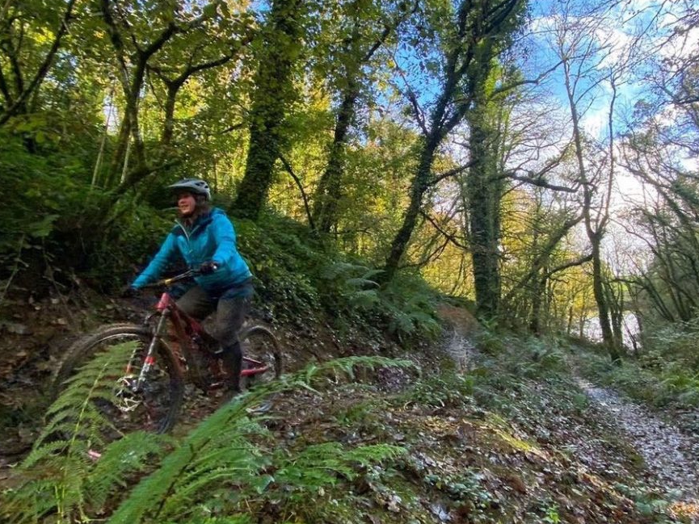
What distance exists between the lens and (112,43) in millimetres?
5071

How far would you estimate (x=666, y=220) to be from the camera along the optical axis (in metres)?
26.0

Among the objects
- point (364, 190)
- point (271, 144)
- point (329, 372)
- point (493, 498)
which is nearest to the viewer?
point (493, 498)

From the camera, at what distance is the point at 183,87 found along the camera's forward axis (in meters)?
7.75

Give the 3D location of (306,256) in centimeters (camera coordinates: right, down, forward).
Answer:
(-91, -12, 1011)

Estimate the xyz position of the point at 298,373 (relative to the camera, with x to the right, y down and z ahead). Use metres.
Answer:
(-0.26, 0.57, 2.43)

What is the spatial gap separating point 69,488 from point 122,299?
3.93 m

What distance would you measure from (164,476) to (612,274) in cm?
3997

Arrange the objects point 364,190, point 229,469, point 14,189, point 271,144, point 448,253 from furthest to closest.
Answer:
1. point 448,253
2. point 364,190
3. point 271,144
4. point 14,189
5. point 229,469

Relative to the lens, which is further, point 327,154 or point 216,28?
point 327,154

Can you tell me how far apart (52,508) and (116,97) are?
226 inches

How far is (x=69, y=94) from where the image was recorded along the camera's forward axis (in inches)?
238

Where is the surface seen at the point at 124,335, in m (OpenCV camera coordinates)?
(-1.90, 0.62, 4.02)

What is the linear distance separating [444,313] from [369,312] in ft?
20.8

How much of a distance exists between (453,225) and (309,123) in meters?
8.45

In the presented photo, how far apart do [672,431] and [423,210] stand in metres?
7.58

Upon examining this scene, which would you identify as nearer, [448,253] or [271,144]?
[271,144]

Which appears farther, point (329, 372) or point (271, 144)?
point (271, 144)

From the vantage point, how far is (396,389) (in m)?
8.05

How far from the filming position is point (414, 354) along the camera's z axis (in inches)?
433

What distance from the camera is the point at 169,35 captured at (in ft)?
16.1

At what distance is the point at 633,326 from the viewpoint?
39.1 metres

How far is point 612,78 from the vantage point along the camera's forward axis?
50.2 feet
